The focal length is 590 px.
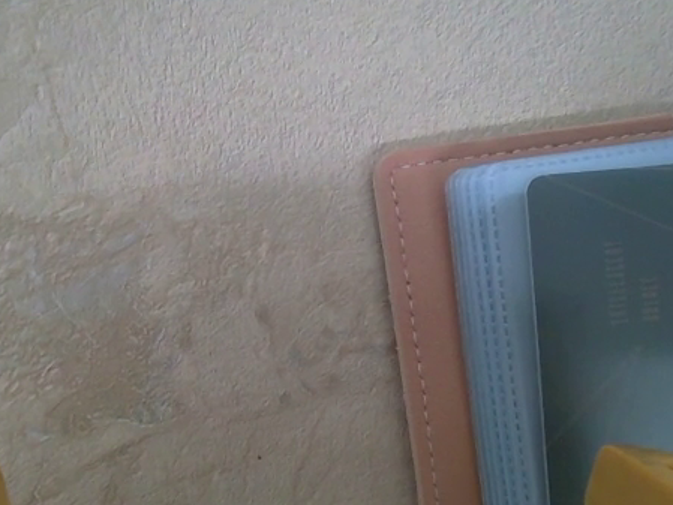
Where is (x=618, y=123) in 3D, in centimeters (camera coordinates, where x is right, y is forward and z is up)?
(5.6, 12.2, 2.6)

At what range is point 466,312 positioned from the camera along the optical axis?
11.4cm

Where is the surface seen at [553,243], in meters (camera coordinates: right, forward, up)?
(0.038, 0.106, 0.002)

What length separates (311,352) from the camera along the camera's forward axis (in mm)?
113

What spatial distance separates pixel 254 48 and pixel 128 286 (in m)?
0.05

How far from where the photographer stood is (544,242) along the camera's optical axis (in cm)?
10.6

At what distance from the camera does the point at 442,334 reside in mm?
116

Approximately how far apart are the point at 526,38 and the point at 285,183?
0.06 meters

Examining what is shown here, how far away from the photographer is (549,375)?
0.11 metres

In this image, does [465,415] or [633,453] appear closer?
[633,453]

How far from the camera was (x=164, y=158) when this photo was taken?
10.8cm

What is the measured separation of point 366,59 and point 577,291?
5.8 cm

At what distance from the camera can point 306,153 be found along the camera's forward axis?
112 millimetres

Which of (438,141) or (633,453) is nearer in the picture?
(633,453)

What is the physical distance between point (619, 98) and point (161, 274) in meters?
0.10

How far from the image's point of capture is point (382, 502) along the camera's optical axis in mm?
115

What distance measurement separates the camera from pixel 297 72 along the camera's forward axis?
0.11 metres

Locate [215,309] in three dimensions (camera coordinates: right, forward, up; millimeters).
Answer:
(-23, 110, -11)

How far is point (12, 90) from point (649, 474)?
12.2 cm

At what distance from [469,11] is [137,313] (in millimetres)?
87
